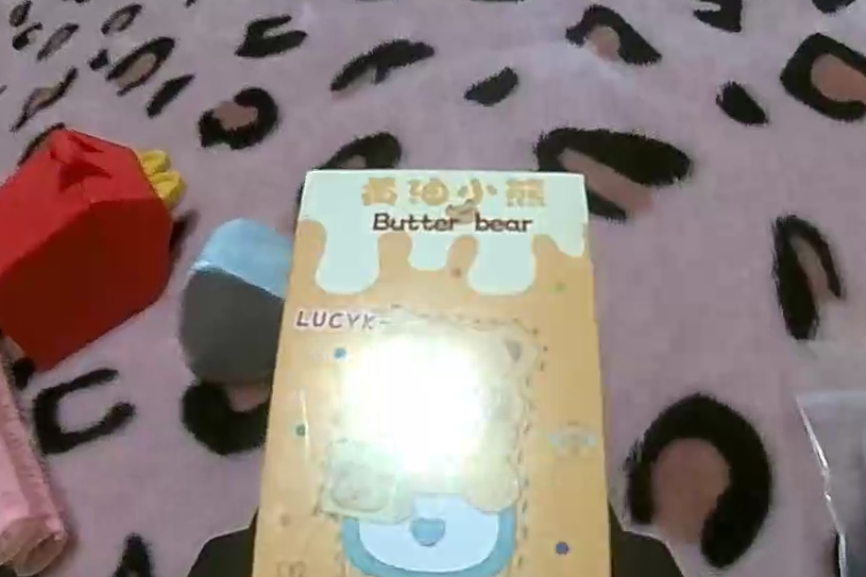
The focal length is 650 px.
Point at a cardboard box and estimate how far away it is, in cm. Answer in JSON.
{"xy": [436, 523], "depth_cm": 7.6}
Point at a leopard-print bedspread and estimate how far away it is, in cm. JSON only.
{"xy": [844, 67], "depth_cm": 16.3}
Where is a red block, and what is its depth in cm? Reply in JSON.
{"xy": [70, 239], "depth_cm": 15.2}
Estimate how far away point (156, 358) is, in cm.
16.3
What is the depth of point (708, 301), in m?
0.14
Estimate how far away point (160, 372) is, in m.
0.16
